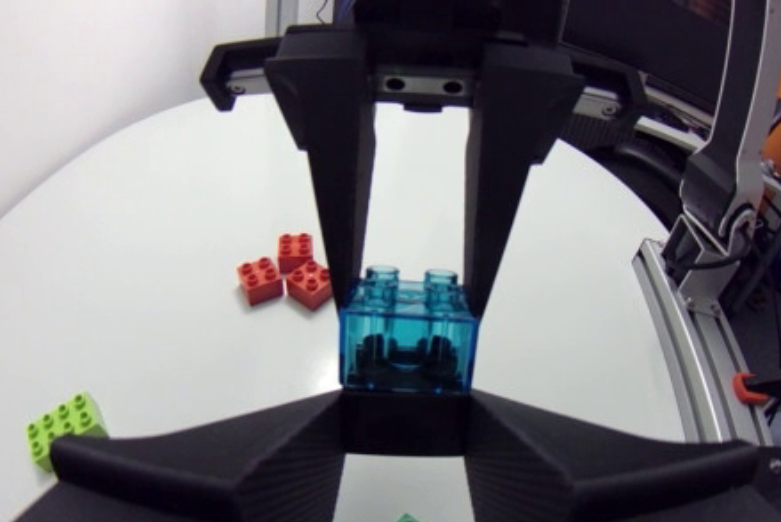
What's the grasp width for the blue brick, in m? 0.033m
How much distance separates the camera from the blue brick, in m? 0.095m
